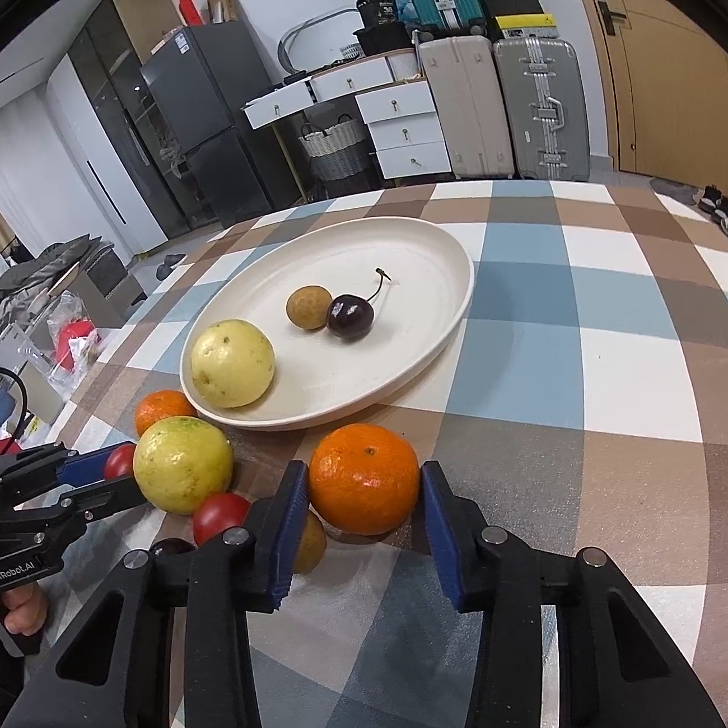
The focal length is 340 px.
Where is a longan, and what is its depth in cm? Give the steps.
Position in the image: (309, 307)
Endpoints: (301, 329), (314, 285)
Span in pixels = √((314 − 301)² + (329 − 285)²) = 46 px
Real span ≈ 2.8 cm
Depth = focal length × real span ÷ span in pixels = 340 × 2.8 ÷ 46 = 20.7 cm
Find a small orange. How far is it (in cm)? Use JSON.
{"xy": [364, 486], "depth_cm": 10.6}
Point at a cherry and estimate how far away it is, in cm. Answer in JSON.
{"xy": [350, 317], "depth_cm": 18.8}
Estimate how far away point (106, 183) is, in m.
2.08
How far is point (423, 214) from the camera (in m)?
0.30
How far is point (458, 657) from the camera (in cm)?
8.8
